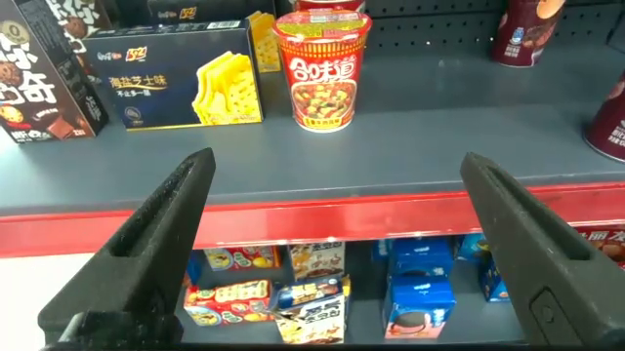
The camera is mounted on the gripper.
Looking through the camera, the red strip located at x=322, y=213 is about 271 mm away.
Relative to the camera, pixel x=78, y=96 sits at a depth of 311 mm.
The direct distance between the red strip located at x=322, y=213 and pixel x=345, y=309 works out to 275 mm.
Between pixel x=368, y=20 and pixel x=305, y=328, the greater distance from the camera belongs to pixel x=305, y=328.
